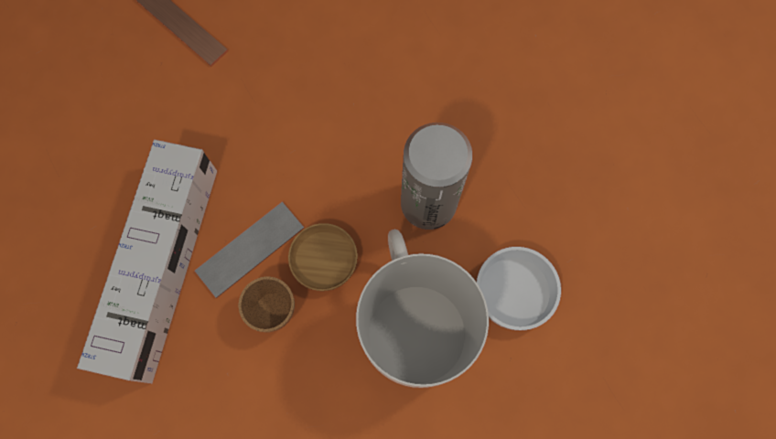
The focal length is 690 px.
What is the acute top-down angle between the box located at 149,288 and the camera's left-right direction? Approx. 78 degrees.
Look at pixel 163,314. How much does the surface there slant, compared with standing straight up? Approx. 0 degrees.
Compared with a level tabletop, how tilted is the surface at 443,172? Approx. 0 degrees.
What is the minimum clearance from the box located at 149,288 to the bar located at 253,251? Approx. 8 mm.
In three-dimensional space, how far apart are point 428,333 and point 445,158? Approx. 175 mm.
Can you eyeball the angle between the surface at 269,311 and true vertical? Approx. 90 degrees.
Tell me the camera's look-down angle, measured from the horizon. Approx. 74 degrees.
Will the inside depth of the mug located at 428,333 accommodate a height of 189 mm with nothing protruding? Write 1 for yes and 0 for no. 0
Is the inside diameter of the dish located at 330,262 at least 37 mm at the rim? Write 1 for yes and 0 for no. 1
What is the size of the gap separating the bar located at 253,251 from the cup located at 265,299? Approx. 24 mm.
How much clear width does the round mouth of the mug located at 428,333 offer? Approx. 97 mm.
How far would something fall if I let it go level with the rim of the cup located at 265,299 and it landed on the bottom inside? Approx. 34 mm.
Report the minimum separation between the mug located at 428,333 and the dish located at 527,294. Approx. 14 mm.
